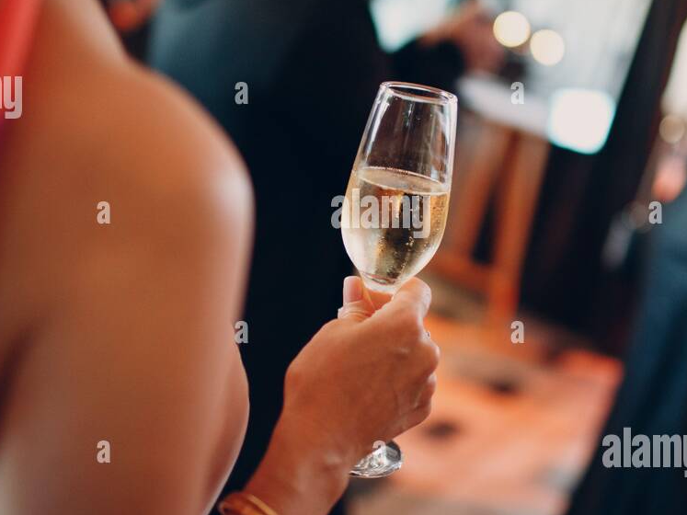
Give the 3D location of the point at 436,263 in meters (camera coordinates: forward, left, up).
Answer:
(4.39, -0.45, -0.03)

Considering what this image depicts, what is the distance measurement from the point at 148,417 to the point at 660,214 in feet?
6.71

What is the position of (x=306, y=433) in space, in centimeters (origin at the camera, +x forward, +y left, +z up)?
(64, 3, -12)

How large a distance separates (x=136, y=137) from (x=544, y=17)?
2.92 m

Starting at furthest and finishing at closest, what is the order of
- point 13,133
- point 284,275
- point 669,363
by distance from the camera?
point 669,363 → point 284,275 → point 13,133

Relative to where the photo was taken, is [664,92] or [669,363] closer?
[669,363]

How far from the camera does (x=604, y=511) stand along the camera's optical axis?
227 cm

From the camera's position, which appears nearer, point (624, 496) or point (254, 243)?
point (254, 243)

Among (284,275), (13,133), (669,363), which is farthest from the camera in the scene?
(669,363)

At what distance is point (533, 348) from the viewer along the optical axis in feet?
13.3

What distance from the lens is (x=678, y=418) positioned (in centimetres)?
215

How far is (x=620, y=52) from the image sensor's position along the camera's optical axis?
3.09 m

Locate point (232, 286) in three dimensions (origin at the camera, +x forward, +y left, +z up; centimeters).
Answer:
(47, 6, -1)

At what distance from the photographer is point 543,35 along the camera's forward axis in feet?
10.4

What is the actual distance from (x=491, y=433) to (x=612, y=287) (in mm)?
1348

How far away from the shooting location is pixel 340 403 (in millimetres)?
652

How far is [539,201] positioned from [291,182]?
3.31 meters

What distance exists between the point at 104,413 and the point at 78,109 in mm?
147

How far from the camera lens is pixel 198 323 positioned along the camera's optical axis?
0.45m

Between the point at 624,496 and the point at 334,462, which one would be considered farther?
the point at 624,496

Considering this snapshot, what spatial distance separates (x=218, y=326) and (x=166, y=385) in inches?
1.5

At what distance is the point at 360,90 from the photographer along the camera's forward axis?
1.17 metres

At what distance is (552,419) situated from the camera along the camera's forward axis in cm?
338
